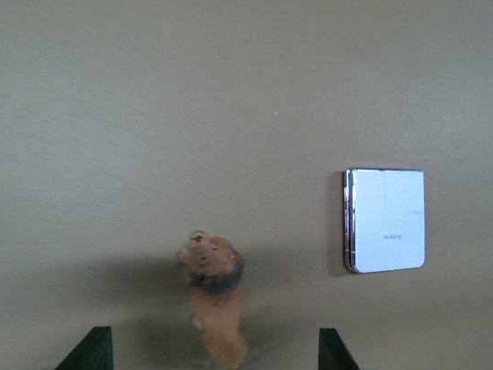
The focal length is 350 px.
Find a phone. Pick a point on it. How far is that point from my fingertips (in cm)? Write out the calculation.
Where the fingertips would meet: pixel (216, 336), depth ≈ 16.4 cm
Phone: pixel (383, 199), depth ≈ 29.8 cm
Forward = object depth − fingertip depth = 29.8 − 16.4 = 13.4 cm
Right of the fingertips ≈ 13.4 cm
Down from the fingertips ≈ -6.6 cm
Distance = √(forward² + right² + down²) = √(13.4² + 13.4² + (-6.6)²) = 20.1 cm
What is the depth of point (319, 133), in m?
0.293
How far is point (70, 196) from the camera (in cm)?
24.0
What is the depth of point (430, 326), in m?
0.324
